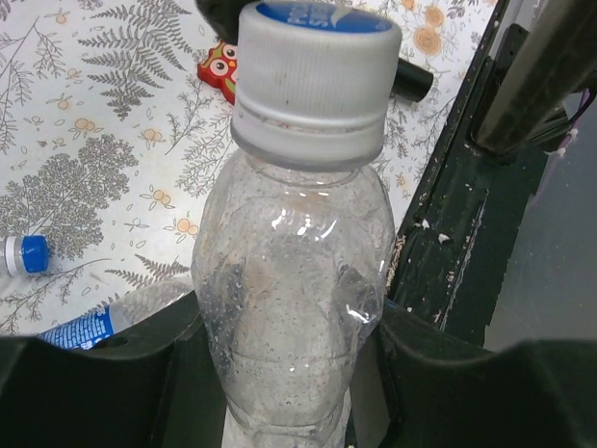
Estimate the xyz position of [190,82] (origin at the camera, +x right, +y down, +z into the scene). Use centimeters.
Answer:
(-11.0, -14.3, 38.1)

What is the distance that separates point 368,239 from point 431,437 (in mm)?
39

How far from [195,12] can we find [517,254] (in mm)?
456

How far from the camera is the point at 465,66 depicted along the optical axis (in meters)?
0.484

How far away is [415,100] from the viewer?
43.6cm

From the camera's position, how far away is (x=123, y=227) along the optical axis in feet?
1.109

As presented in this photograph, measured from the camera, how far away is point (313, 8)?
0.069m

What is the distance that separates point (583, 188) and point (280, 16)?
582 millimetres

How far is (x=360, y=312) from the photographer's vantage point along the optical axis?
3.35 inches

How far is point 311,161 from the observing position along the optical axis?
0.230 ft

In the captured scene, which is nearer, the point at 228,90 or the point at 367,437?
the point at 367,437

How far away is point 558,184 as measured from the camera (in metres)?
0.490

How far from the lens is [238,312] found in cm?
8.2

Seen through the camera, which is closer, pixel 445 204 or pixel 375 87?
pixel 375 87

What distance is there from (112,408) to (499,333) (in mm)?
458

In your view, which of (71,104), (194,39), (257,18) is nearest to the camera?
(257,18)

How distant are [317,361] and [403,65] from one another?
40.5cm

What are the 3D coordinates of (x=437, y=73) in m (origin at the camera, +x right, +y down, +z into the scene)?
(0.173, -0.186, 0.469)

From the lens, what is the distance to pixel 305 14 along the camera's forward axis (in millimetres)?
64

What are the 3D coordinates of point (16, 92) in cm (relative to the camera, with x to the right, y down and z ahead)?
(-25.5, -11.9, 33.5)

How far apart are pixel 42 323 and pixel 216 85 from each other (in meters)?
0.268

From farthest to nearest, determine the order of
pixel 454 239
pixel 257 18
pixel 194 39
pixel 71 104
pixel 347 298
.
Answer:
pixel 454 239
pixel 194 39
pixel 71 104
pixel 347 298
pixel 257 18

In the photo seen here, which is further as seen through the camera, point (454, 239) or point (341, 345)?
point (454, 239)
